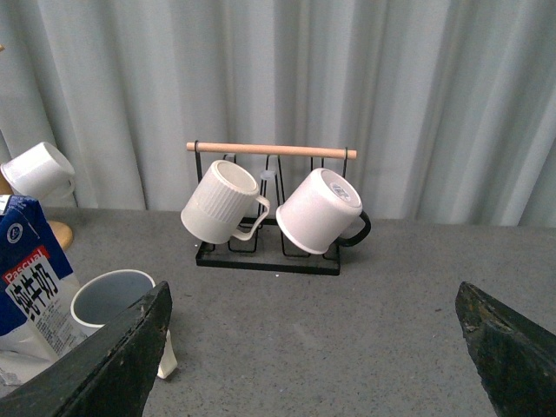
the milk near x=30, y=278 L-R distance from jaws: left by 22.7 cm
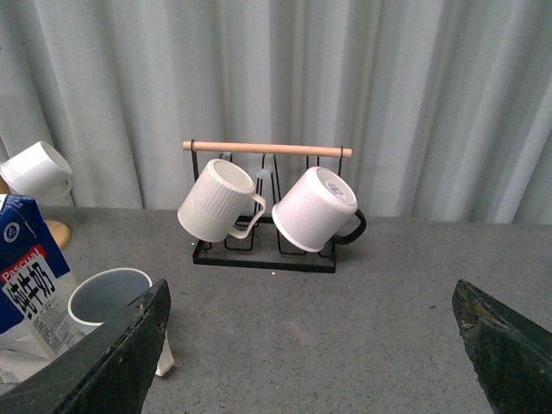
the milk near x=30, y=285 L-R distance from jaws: left by 22.8 cm
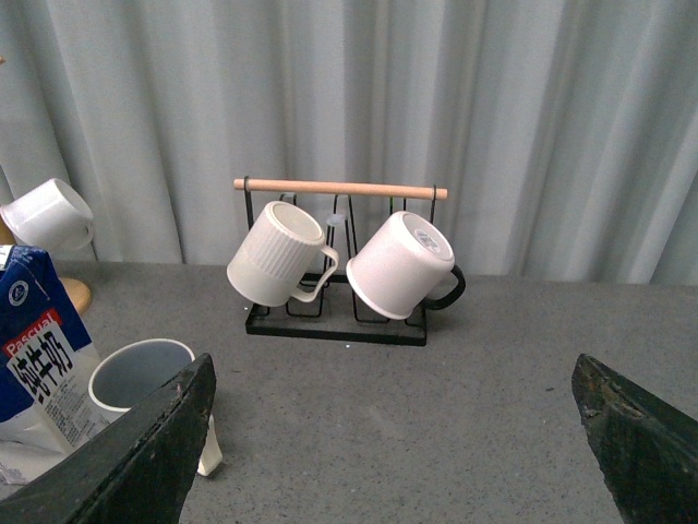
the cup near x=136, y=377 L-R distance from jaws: left by 19.9 cm
